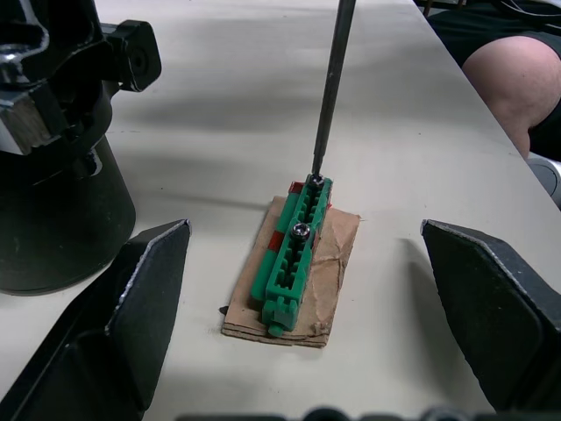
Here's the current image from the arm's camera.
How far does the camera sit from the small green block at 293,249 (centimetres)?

9.2 centimeters.

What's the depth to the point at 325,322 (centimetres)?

8.8 centimeters.

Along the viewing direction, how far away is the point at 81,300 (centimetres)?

6.2 centimeters.

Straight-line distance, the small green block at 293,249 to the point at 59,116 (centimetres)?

6.0 centimeters.

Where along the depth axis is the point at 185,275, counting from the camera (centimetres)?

10.2 centimeters.

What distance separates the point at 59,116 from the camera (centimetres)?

6.2 centimeters.

